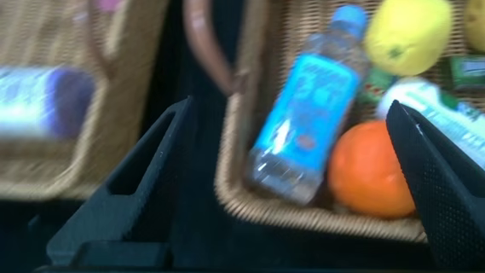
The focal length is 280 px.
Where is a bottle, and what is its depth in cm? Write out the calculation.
Pixel: (291, 150)
Edge pixels: (285, 84), (345, 114)
Apparent span = sqrt((345 - 285)**2 + (114 - 84)**2) = 67 px
True span ~ 5.1 cm
Distance from the camera = focal length * true span / apparent span = 280 * 5.1 / 67 = 21.3 cm
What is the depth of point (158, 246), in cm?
6.6
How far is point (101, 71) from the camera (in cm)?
20.7
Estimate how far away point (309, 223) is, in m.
0.18
